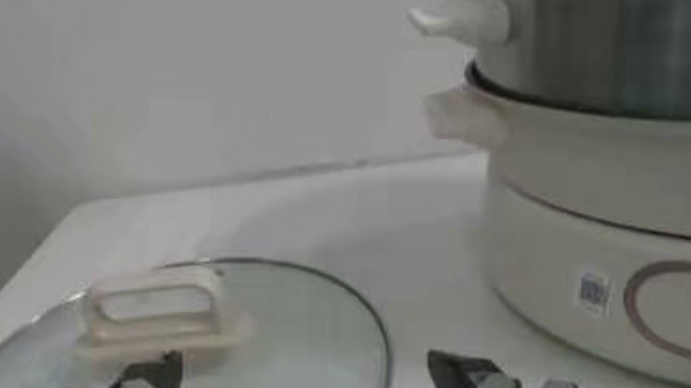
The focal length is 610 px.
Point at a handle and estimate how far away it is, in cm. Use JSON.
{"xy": [465, 117], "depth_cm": 36.4}
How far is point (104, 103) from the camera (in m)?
0.69
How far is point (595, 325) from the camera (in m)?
0.33
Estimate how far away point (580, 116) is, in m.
0.29
